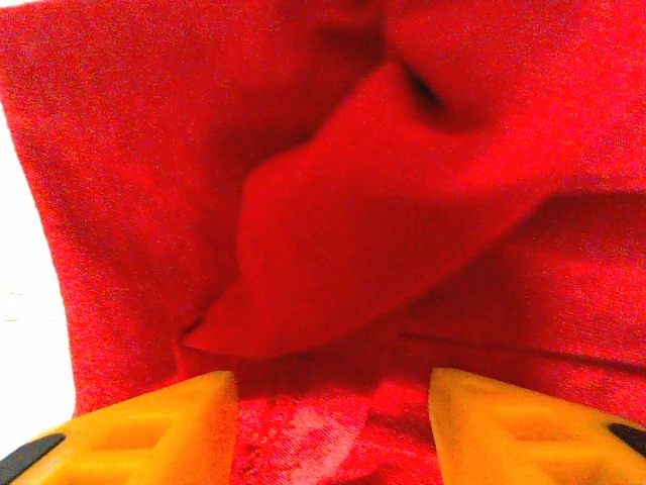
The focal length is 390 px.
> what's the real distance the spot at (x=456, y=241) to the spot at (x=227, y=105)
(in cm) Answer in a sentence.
In the real scene, the spot at (x=456, y=241) and the spot at (x=227, y=105) are separated by 5.3 centimetres, point to point.
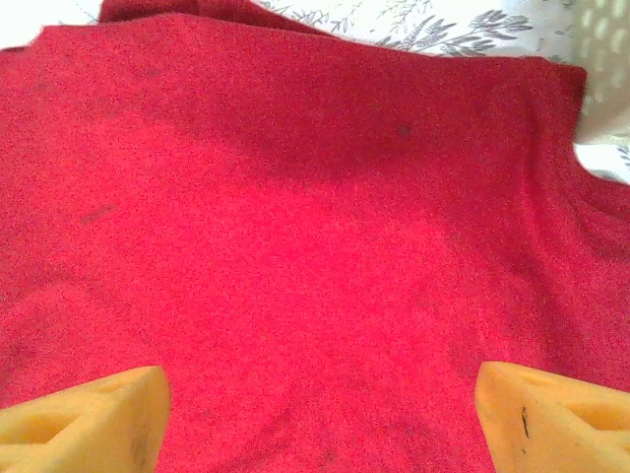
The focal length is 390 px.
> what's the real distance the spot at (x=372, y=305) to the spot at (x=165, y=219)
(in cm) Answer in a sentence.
In the real scene, the spot at (x=372, y=305) and the spot at (x=165, y=219) are separated by 14.2 centimetres, point to point.
